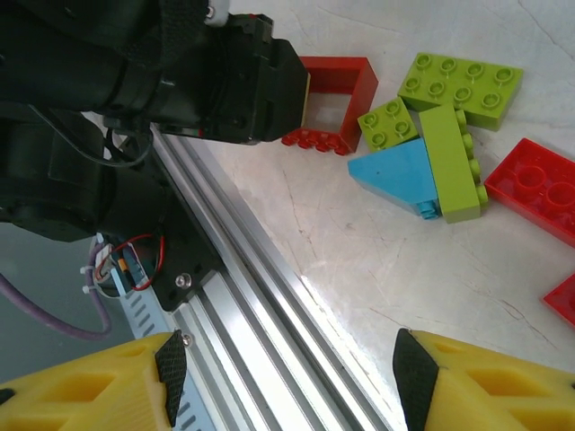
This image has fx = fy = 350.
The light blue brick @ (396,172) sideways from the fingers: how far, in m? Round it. 0.07 m right
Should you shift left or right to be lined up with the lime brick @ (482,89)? right
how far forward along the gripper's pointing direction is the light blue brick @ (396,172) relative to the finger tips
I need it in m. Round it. roughly 0.13 m
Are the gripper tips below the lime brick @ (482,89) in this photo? yes
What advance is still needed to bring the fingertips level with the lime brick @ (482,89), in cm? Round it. roughly 15 cm
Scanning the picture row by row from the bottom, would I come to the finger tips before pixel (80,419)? no
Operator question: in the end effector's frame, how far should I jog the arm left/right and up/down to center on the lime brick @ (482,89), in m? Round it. 0.12 m right, then 0.05 m up
